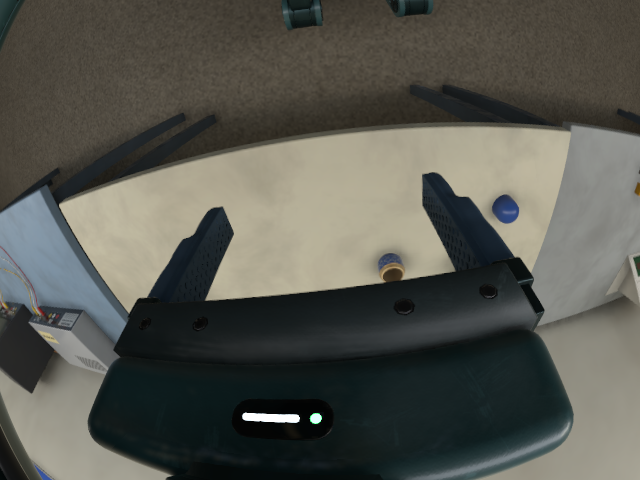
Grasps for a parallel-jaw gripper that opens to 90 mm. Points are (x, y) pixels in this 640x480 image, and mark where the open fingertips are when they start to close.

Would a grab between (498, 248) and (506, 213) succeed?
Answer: No

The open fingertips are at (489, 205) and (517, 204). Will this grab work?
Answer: Yes

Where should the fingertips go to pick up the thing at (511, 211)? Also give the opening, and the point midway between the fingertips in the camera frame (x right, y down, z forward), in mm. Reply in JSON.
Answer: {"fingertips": [[490, 220], [516, 193]], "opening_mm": 64, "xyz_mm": [302, -54, 390]}

